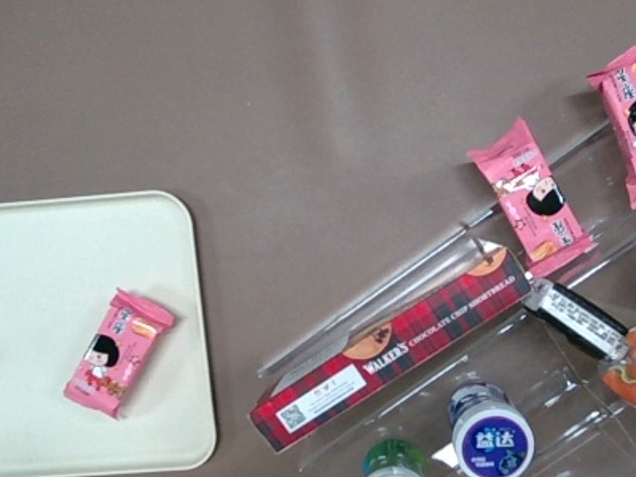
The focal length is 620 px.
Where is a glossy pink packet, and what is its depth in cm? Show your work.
Pixel: (512, 165)
Endpoints: (496, 142), (566, 264)
Span in pixels = sqrt((566 - 496)^2 + (264 - 142)^2) = 141 px
Physical span ≈ 11.8 cm
Distance from the camera = focal length * physical span / span in pixels = 620 * 11.8 / 141 = 51.9 cm
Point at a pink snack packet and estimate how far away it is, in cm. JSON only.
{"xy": [633, 85], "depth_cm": 49.2}
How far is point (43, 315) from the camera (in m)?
0.58
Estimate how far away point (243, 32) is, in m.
0.56
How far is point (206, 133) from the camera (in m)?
0.56
